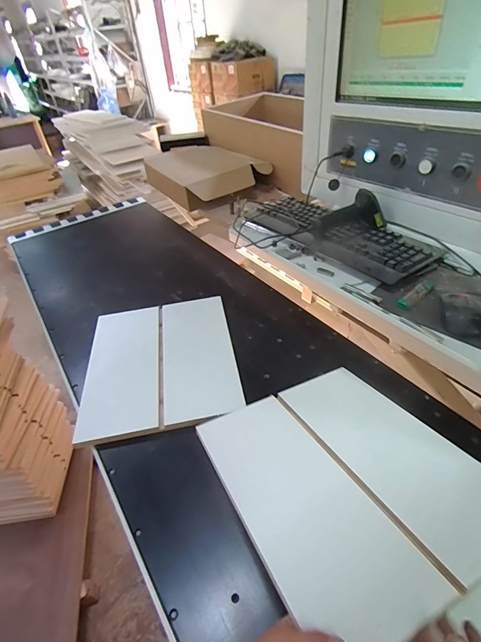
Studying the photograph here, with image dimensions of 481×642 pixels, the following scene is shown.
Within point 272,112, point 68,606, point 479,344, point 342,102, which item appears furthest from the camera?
point 272,112

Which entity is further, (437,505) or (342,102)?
(342,102)

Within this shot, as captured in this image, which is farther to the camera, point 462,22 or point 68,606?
point 68,606

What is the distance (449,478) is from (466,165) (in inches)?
20.30

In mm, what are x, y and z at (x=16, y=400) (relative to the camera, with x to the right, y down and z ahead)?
(-779, 278, 1205)

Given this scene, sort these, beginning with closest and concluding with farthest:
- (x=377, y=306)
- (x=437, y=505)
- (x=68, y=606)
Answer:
(x=437, y=505) < (x=377, y=306) < (x=68, y=606)

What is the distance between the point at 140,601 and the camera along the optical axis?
49.27 inches

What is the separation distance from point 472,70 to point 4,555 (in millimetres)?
2005

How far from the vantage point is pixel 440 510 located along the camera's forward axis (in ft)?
1.49

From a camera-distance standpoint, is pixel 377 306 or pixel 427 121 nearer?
pixel 377 306

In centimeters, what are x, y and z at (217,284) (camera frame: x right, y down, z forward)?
(-7.1, -11.4, 107.6)

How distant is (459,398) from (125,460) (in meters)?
1.09

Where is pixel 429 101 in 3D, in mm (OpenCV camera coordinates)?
(344, -398, 629)

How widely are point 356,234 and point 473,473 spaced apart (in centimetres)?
47.9

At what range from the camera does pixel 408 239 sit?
710 mm

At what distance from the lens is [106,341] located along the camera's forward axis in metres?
0.88

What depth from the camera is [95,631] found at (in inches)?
47.77

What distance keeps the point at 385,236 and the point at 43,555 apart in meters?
1.60

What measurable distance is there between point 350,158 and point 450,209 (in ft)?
0.84

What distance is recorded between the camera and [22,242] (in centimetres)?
150.4

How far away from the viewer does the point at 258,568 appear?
0.49m

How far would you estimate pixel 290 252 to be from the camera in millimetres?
771

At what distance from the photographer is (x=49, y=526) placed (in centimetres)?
138.9
